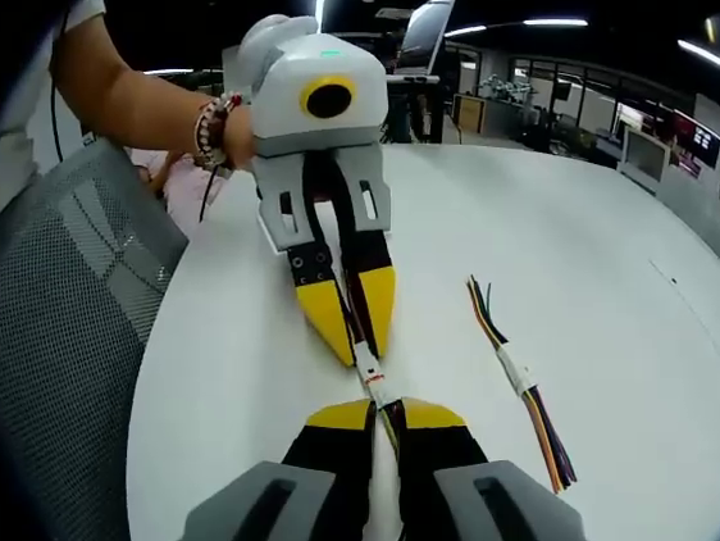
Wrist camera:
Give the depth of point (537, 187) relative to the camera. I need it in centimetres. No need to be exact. around 36 cm
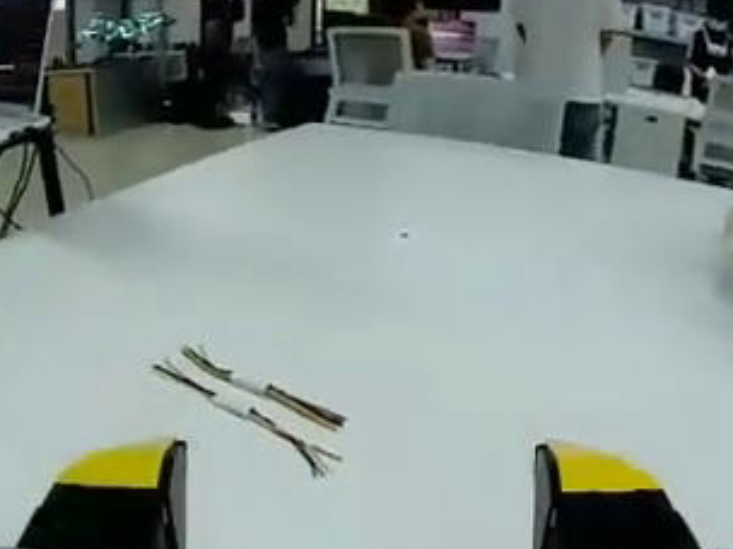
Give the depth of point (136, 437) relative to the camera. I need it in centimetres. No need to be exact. around 32 cm
